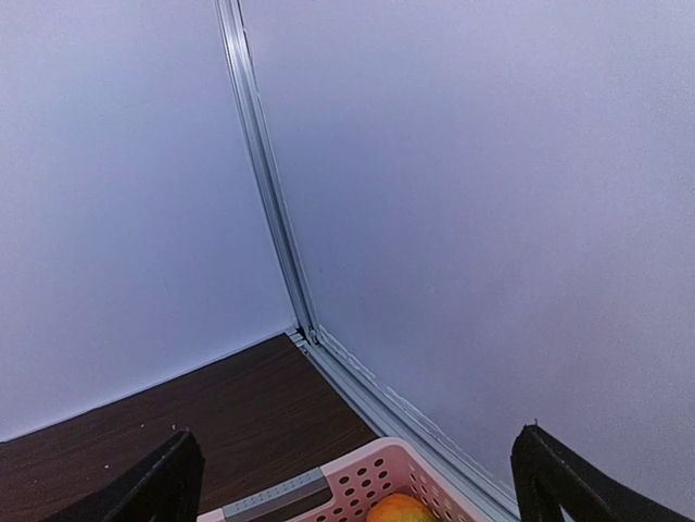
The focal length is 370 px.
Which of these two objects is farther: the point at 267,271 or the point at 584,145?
the point at 267,271

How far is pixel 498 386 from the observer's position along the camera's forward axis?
27.1 cm

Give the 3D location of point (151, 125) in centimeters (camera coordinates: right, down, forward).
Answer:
(-30.4, -20.1, 47.6)

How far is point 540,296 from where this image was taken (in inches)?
8.29

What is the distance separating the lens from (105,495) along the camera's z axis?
55mm

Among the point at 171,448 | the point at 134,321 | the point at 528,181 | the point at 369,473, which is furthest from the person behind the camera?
the point at 134,321

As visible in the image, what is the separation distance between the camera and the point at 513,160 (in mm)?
196

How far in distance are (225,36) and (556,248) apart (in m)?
0.56

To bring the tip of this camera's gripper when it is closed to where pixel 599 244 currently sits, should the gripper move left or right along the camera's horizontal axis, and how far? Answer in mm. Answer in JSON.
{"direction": "right", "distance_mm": 127}

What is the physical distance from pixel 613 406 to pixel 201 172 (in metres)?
0.57

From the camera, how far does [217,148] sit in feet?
1.75

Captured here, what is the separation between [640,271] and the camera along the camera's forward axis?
0.14m

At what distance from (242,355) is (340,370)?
16.4 cm

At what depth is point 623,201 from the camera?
0.470 feet

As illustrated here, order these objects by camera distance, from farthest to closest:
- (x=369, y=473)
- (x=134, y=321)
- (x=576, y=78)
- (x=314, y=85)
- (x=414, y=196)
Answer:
(x=134, y=321)
(x=314, y=85)
(x=414, y=196)
(x=369, y=473)
(x=576, y=78)

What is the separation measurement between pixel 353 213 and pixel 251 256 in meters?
0.27

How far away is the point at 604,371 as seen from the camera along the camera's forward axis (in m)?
0.18

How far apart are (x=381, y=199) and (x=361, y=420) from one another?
0.792 feet

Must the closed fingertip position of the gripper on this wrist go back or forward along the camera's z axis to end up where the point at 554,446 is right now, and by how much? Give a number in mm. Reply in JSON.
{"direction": "back", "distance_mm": 18}

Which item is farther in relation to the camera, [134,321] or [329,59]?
[134,321]

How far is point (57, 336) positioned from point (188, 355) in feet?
0.77

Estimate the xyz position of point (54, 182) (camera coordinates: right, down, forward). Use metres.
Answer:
(-0.447, -0.115, 0.419)

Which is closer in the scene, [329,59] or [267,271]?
[329,59]

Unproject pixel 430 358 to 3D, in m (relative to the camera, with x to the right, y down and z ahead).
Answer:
(0.077, 0.098, 0.350)

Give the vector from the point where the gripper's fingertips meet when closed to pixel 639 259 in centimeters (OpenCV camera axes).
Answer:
(14.0, -5.4, 5.2)

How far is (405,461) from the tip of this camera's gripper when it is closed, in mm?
181

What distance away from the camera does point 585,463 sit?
6.4 cm
